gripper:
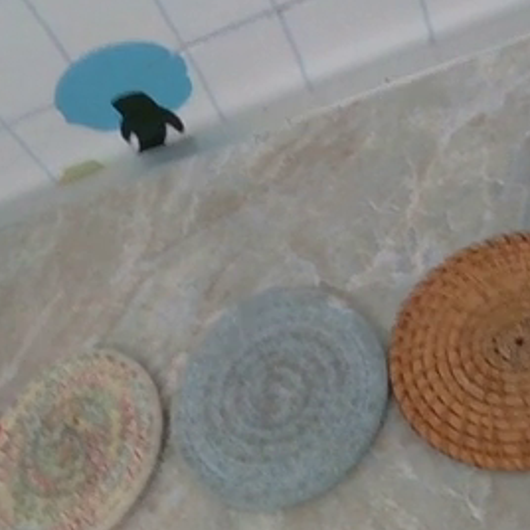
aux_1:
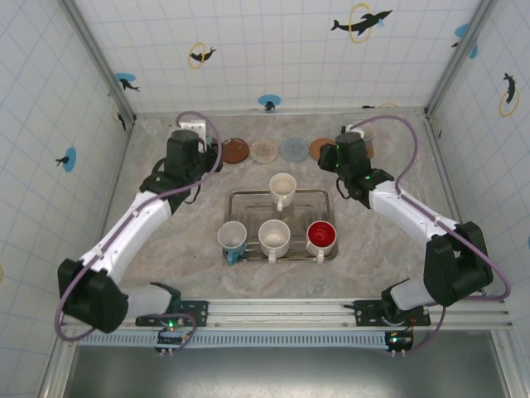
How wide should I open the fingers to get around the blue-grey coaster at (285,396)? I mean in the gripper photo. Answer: Approximately 102 millimetres.
